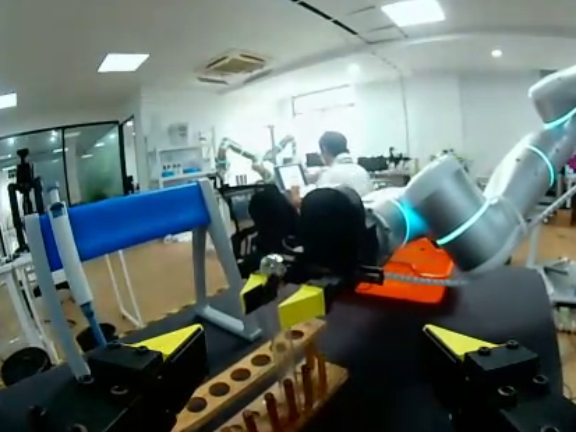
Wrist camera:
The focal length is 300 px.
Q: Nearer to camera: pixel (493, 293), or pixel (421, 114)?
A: Pixel (493, 293).
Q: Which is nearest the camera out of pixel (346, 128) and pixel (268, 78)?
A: Pixel (268, 78).
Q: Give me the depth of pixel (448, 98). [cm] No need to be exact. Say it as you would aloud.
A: Four hundred twenty-seven centimetres.
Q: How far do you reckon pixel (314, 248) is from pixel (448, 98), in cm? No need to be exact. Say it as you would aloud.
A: Five hundred twenty-one centimetres.
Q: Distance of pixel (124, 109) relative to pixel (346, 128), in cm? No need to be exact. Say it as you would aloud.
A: Four hundred thirty-nine centimetres.
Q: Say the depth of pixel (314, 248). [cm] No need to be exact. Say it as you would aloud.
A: Thirty-two centimetres.
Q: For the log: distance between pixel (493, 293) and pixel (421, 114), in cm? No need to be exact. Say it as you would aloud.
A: Four hundred ninety-eight centimetres.
